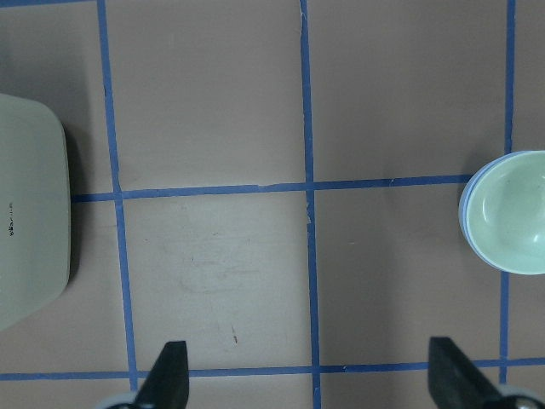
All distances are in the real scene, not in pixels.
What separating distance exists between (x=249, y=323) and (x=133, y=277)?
0.521 feet

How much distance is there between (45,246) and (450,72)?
0.50 m

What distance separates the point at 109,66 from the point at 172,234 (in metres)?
0.22

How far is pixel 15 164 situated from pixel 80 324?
9.15 inches

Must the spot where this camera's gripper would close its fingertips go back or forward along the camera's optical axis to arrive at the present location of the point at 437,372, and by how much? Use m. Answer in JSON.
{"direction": "back", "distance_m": 0.023}

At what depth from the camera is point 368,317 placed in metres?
0.50

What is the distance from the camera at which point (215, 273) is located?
500 millimetres

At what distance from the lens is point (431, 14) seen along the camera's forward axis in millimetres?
459

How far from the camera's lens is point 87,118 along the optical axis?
483 mm

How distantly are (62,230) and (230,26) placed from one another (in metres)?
0.31

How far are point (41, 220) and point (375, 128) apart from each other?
391 mm

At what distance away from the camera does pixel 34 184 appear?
413 millimetres

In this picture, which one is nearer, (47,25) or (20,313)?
(20,313)

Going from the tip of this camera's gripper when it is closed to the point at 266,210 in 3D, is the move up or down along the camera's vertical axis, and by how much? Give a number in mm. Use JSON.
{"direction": "up", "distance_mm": 52}

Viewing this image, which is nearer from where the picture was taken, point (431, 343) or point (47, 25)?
point (431, 343)

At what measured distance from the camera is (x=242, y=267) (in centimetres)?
49.8

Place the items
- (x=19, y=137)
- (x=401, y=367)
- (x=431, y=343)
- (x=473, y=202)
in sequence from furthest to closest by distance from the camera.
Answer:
(x=401, y=367) → (x=473, y=202) → (x=19, y=137) → (x=431, y=343)

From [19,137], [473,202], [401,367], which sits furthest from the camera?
[401,367]

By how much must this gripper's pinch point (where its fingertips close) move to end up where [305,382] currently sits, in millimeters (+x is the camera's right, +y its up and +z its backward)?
(27, -171, -352)

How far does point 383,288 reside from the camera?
0.50 metres

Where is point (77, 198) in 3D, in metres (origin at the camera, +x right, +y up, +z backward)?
(-0.246, 0.010, -0.494)

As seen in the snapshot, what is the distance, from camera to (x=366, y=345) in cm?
50.4

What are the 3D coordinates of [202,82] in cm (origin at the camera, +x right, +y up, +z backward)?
(-8.7, 14.9, -47.4)

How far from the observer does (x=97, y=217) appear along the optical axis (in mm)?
496

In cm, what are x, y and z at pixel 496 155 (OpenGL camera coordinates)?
(26.7, 6.1, -47.6)

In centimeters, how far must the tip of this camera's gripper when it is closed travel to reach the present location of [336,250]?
33.8
